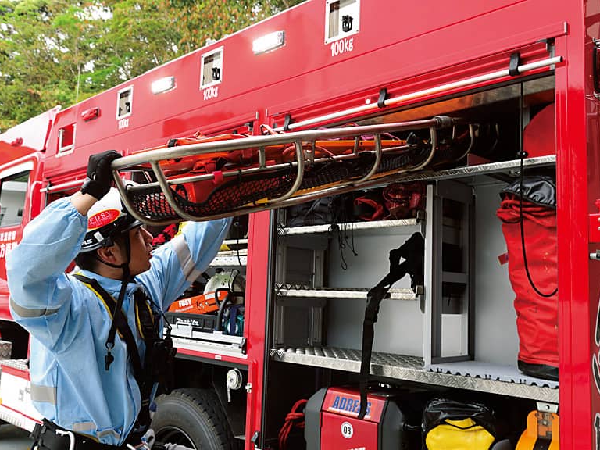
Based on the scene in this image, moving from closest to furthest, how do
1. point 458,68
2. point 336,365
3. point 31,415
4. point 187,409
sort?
point 458,68, point 336,365, point 187,409, point 31,415

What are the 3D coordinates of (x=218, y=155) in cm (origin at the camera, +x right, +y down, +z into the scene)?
(-31, -27, 232)

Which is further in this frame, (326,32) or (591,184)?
(326,32)

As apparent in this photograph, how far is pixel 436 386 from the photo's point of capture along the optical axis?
10.6 feet

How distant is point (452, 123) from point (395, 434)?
4.98 feet

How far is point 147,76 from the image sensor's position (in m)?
4.49

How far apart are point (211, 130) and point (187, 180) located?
170cm

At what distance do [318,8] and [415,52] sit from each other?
0.72 m

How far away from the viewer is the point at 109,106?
492 centimetres

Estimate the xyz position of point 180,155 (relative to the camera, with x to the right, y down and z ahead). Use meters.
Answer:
(-0.40, -0.23, 2.01)

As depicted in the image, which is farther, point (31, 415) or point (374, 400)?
point (31, 415)

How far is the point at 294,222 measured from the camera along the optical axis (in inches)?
139

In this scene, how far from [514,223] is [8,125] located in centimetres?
1655

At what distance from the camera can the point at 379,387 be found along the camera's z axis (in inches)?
126

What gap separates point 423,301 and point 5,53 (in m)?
18.2

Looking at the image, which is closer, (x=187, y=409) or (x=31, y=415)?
(x=187, y=409)

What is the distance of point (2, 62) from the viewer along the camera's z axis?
17219mm

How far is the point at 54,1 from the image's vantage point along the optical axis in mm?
18082

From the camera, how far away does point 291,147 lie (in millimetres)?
2531

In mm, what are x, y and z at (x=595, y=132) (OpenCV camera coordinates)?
(1105, -346, 2285)

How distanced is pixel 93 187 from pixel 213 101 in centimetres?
192

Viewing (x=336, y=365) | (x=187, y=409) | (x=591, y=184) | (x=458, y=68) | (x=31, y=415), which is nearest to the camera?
(x=591, y=184)

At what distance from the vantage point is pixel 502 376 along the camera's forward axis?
256 cm
